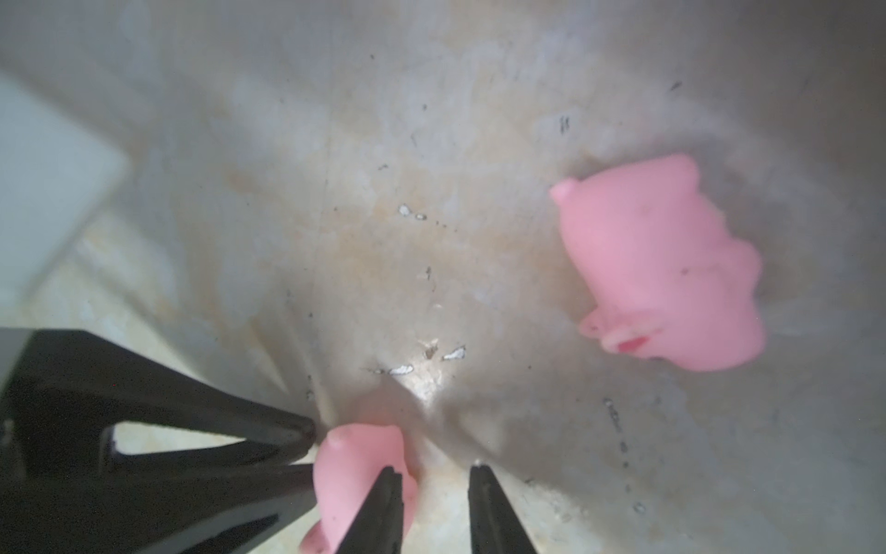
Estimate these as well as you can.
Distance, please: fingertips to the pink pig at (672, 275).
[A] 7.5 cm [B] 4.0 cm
[A]
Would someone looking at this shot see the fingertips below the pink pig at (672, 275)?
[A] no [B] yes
[B]
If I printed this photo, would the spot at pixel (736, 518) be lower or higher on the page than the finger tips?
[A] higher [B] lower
[B]
